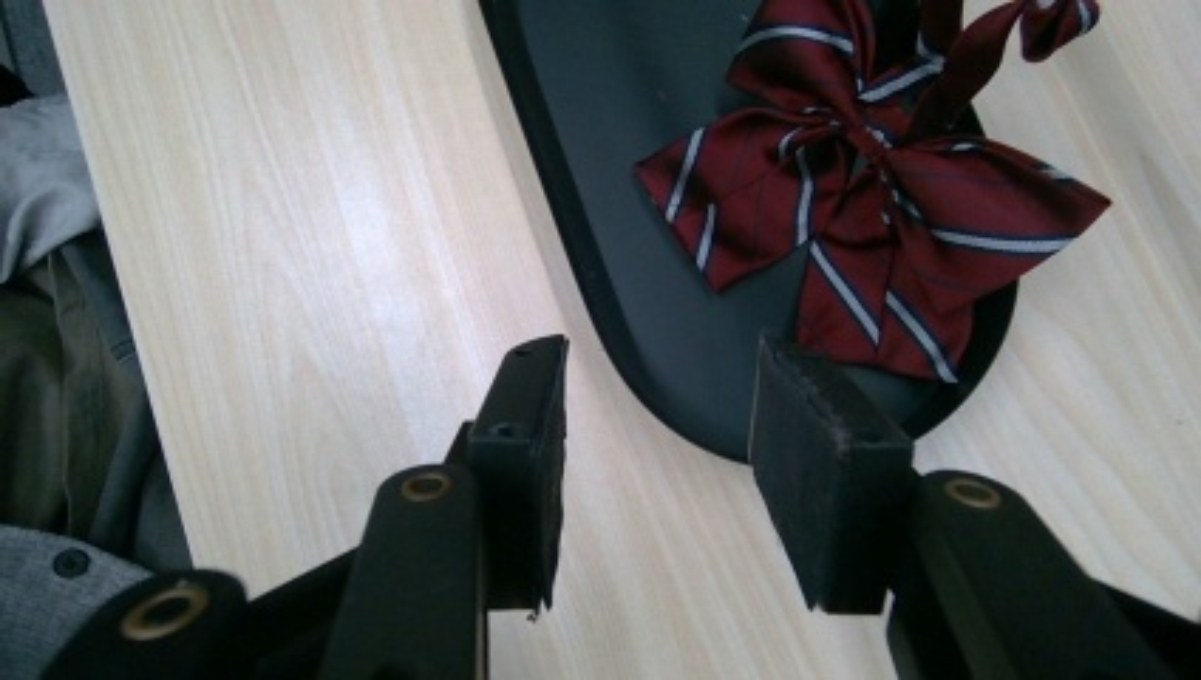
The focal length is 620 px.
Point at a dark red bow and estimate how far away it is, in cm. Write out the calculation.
Location: (924, 211)
Endpoints: (650, 191), (1091, 191)
Size in the image = 1091 − 650 = 441 px
Real size ≈ 14.4 cm
Distance from the camera = focal length × real size ÷ size in the image = 620 × 14.4 ÷ 441 = 20.2 cm
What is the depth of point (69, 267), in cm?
36.4
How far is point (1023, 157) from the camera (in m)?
0.185
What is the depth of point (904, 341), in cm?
23.0
